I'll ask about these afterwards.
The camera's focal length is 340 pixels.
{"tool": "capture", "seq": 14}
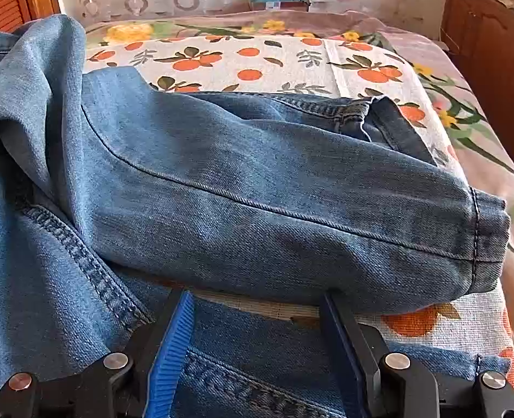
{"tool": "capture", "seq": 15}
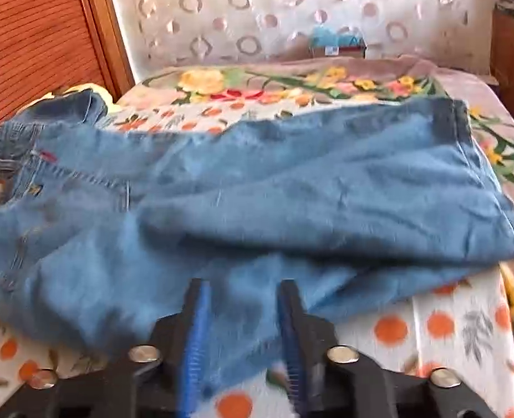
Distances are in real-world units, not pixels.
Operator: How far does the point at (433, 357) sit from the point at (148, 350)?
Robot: 15.4 centimetres
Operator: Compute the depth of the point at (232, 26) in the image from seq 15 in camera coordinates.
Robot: 186.5 centimetres
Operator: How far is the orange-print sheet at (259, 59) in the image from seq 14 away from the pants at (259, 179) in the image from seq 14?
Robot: 19.5 centimetres
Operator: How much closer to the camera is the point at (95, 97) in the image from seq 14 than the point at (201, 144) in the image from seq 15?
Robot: 14.4 centimetres
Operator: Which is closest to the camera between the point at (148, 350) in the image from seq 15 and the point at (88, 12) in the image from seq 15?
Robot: The point at (148, 350) in the image from seq 15
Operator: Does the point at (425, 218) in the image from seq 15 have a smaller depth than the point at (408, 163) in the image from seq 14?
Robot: Nope
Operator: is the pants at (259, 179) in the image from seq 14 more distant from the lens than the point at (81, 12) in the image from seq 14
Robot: Nope
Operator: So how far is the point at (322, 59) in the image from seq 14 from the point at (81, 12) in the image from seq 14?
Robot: 216.4 centimetres
